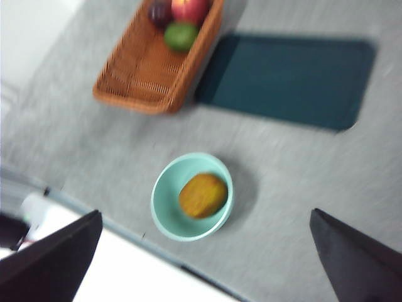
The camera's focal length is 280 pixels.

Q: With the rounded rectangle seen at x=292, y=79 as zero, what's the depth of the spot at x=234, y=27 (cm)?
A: 10 centimetres
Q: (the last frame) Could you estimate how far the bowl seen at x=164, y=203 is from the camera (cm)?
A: 41 centimetres
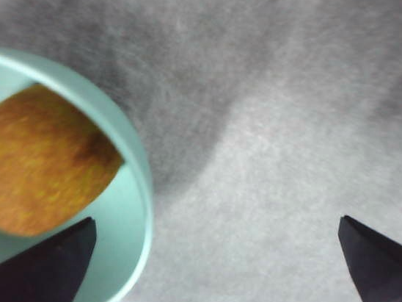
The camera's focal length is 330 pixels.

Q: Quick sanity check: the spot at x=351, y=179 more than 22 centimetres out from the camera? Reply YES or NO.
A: NO
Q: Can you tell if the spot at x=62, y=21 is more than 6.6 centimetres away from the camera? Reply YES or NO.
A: YES
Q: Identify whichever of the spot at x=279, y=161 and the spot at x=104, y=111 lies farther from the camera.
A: the spot at x=279, y=161
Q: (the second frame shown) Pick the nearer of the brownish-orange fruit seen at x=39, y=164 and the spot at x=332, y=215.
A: the brownish-orange fruit seen at x=39, y=164
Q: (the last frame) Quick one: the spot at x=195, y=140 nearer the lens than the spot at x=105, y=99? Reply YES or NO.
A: NO
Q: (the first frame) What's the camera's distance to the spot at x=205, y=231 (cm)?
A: 38 centimetres
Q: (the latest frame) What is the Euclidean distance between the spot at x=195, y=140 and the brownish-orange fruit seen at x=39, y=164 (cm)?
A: 7 centimetres
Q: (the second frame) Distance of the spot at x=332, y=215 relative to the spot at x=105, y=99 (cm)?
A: 13 centimetres
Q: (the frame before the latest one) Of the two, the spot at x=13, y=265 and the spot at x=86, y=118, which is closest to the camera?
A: the spot at x=13, y=265
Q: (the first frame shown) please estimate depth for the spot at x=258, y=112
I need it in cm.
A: 45 centimetres
